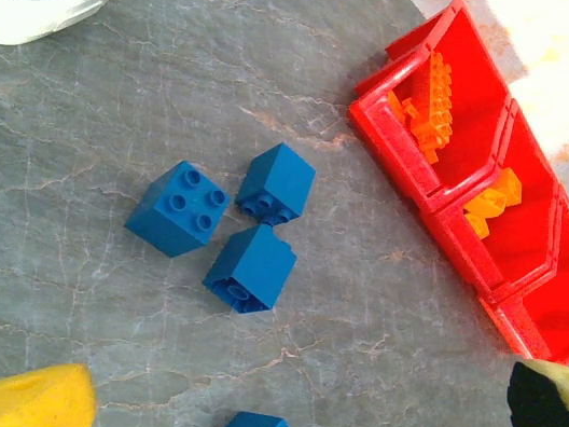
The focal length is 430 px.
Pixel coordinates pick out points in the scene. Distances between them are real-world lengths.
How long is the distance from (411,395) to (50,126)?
0.318 metres

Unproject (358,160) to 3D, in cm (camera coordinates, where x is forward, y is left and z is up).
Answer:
(37.2, -6.5, 4.7)

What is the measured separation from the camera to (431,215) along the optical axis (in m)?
0.374

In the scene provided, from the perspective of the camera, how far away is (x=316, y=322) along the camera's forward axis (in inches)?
11.55

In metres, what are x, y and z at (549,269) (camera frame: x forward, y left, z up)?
(0.395, -0.252, -0.053)

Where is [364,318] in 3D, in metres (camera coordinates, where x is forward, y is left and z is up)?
(0.326, -0.063, -0.082)

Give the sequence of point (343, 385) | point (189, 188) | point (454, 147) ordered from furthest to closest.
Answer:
point (454, 147) > point (343, 385) > point (189, 188)

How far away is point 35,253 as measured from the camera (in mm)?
194

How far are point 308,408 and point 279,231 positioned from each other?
11.8cm

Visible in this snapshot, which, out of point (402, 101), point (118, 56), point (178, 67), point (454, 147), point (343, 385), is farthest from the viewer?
point (454, 147)

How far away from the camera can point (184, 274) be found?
9.43 inches

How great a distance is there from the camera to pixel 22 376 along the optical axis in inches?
3.37

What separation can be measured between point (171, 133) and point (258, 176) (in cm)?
5.8

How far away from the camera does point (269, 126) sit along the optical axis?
1.023 feet

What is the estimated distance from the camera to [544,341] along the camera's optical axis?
1.513 feet

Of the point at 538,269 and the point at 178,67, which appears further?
the point at 538,269

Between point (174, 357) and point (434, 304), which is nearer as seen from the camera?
point (174, 357)

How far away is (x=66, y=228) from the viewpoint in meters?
0.205

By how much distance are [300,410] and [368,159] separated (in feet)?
0.720

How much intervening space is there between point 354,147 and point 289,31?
0.360ft

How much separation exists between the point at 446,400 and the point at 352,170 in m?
0.221

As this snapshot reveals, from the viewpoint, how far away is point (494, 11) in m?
0.549
